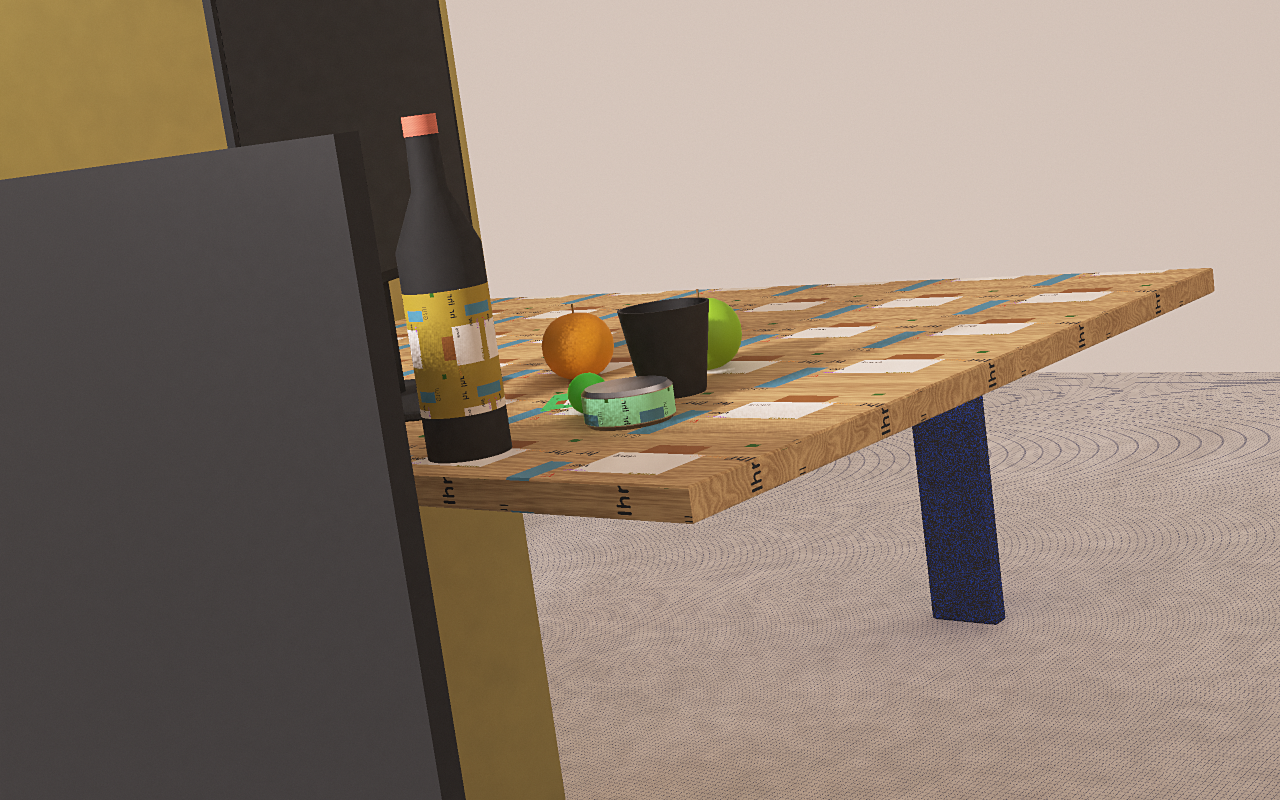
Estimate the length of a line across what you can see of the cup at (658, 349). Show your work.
Real size ~ 7.7 cm
Edges: (629, 353), (707, 345)
Size in pixels = sqrt((707 - 629)**2 + (353 - 345)**2) = 78 px
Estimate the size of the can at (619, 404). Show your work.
Real size ~ 8.2 cm
Edges: (583, 409), (673, 397)
Size in pixels = sqrt((673 - 583)**2 + (409 - 397)**2) = 91 px
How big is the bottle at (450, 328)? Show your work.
Real size ~ 30.1 cm
Edges: (418, 115), (471, 460)
Size in pixels = sqrt((471 - 418)**2 + (460 - 115)**2) = 349 px
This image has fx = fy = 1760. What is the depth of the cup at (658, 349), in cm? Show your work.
Depth = focal length * real size / size in pixels = 1760 * 7.7 / 78 = 173.7 cm
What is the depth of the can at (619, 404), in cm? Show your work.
Depth = focal length * real size / size in pixels = 1760 * 8.2 / 91 = 158.6 cm
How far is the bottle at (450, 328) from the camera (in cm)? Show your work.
Depth = focal length * real size / size in pixels = 1760 * 30.1 / 349 = 151.8 cm
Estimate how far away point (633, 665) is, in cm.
374.6
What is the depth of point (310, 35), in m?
1.75
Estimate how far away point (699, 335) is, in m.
1.70
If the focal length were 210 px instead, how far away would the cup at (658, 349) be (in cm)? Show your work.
Depth = focal length * real size / size in pixels = 210 * 7.7 / 78 = 20.7 cm
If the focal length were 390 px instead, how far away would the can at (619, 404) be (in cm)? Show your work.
Depth = focal length * real size / size in pixels = 390 * 8.2 / 91 = 35.1 cm
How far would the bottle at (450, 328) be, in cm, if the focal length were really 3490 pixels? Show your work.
Depth = focal length * real size / size in pixels = 3490 * 30.1 / 349 = 301.0 cm
